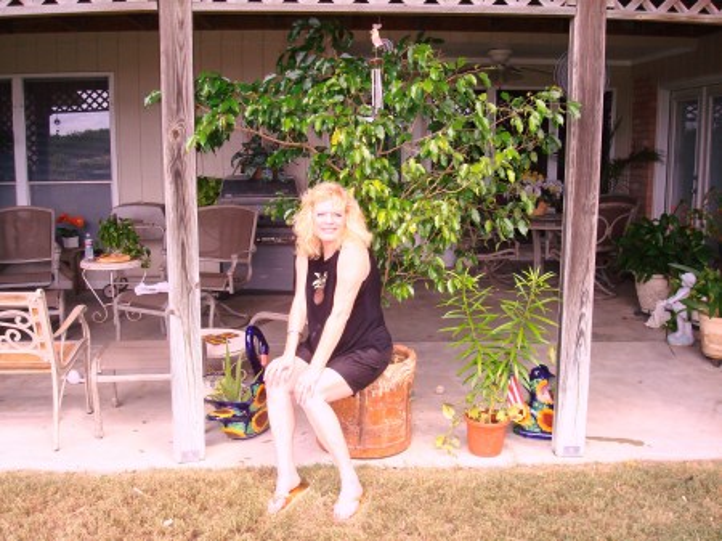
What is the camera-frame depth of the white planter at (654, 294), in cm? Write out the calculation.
Opposite edges: (652, 275), (652, 310)
Physical span parallel to the image plane ≈ 28.3 cm
Span in pixels = 310 - 275 = 35 px
Focal length ≈ 820 px
Depth = focal length * physical span / span in pixels = 820 * 28.3 / 35 = 663.0 cm
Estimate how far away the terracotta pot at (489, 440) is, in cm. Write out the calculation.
Opposite edges: (465, 425), (509, 425)
Physical span parallel to the image plane ≈ 19.6 cm
Span in pixels = 509 - 465 = 44 px
Depth = focal length * physical span / span in pixels = 820 * 19.6 / 44 = 365.3 cm
